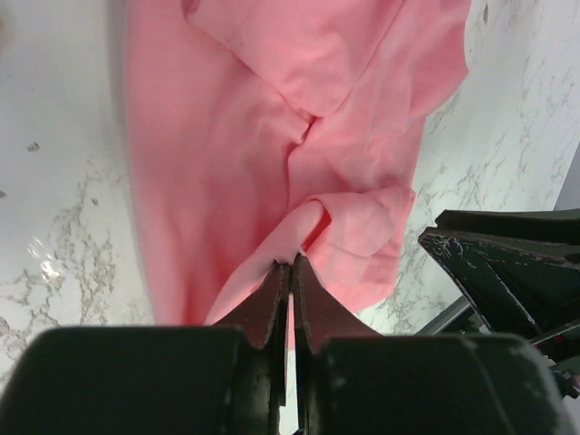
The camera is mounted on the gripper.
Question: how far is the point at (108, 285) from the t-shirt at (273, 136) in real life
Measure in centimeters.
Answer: Roughly 11.5 cm.

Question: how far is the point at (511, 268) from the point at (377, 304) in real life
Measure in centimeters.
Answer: Roughly 17.9 cm.

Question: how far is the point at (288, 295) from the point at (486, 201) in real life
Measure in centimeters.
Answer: Roughly 36.8 cm.

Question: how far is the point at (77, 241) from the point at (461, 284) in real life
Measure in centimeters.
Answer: Roughly 21.1 cm.

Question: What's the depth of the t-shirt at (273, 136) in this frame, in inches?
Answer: Looks like 7.4 in.

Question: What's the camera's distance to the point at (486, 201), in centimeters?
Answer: 39.7 cm.

